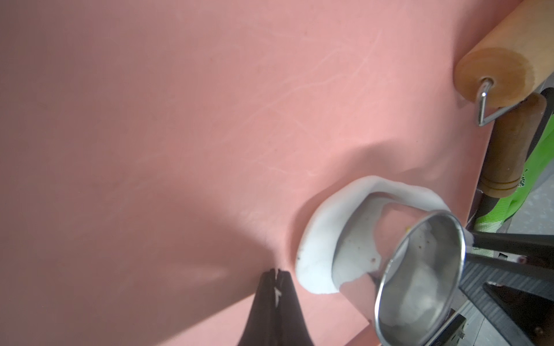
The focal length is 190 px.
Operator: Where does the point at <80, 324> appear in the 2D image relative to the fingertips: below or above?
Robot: below
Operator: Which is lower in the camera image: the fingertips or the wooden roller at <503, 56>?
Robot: the fingertips
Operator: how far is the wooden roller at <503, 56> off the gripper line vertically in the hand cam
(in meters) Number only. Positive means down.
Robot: -0.093
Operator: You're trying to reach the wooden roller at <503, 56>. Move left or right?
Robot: right
